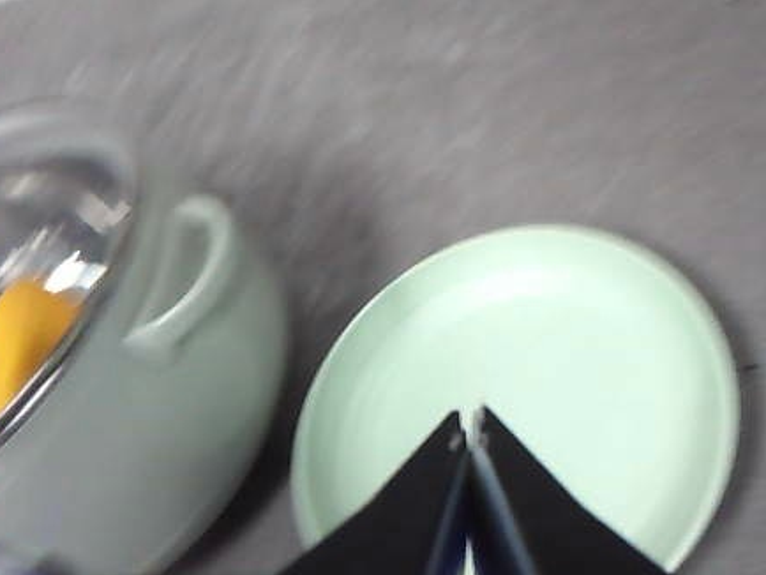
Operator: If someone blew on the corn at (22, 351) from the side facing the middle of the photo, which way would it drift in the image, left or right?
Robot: Left
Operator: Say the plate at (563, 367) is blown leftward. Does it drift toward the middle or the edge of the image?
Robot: The middle
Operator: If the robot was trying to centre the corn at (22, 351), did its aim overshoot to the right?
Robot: Yes
